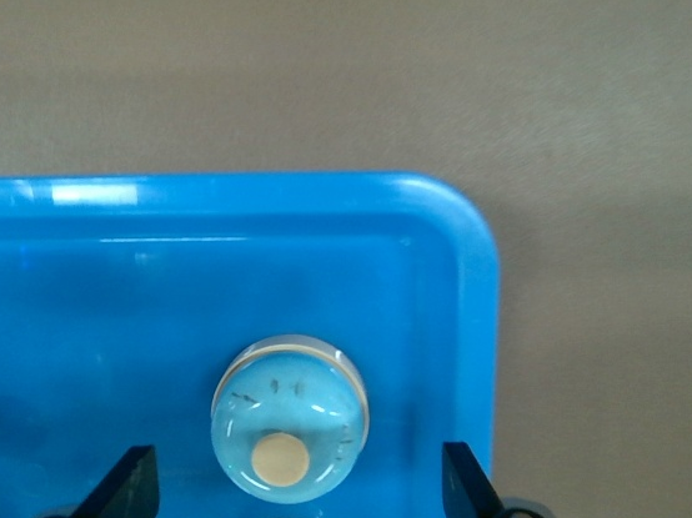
Input: How far apart sideways are the gripper tips and the tray near (96, 302), and in what direction?
Output: About 8.8 centimetres left, I think.
Input: In the tool frame, what's the up/down move from the current aim to the tray near (96, 302)?
Output: 4.4 centimetres up.
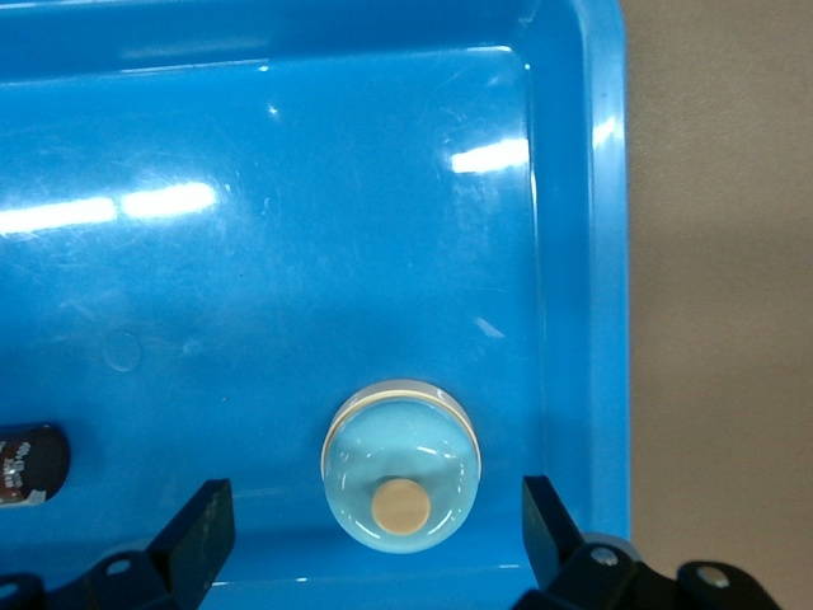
Input: How far apart sideways are the gripper tips and the capacitor near (34, 451), and in what direction?
Output: About 13.3 centimetres left, I think.
Input: In the tool frame, what's the up/down move from the current aim to the tray near (277, 206)?
Output: 9.5 centimetres up.
